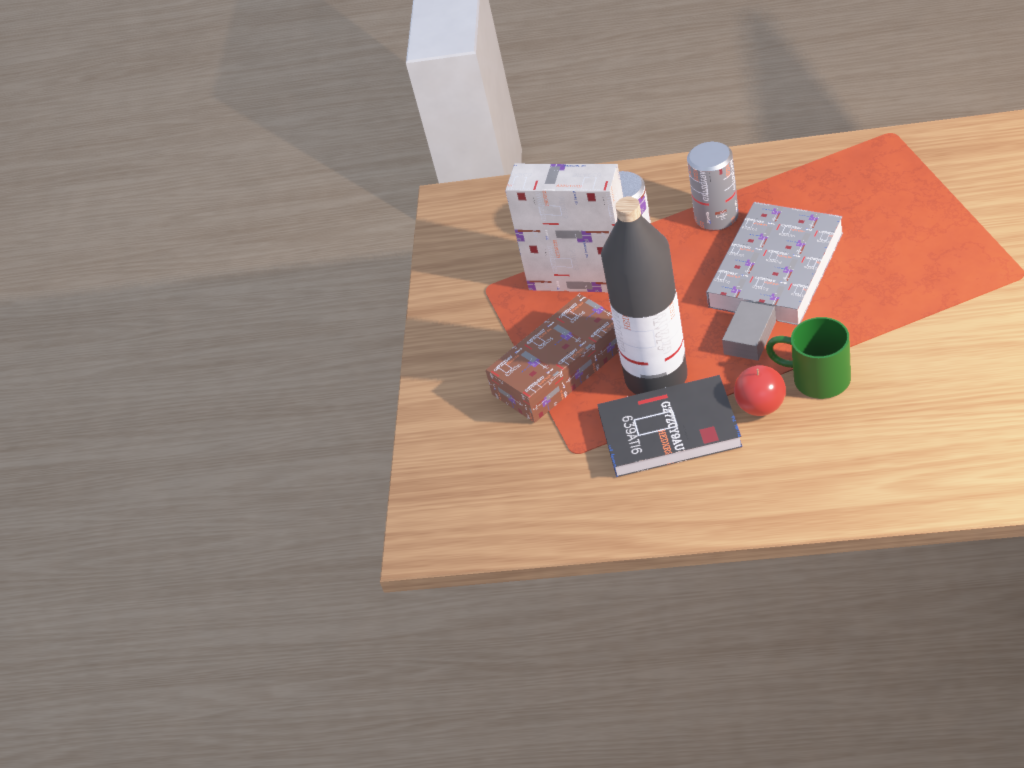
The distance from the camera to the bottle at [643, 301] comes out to 6.7 feet.
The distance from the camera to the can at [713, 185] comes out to 7.6 feet.
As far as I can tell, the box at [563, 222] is 7.4 feet from the camera.
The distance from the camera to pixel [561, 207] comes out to 7.3 feet.
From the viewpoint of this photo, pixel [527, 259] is 7.6 feet away.
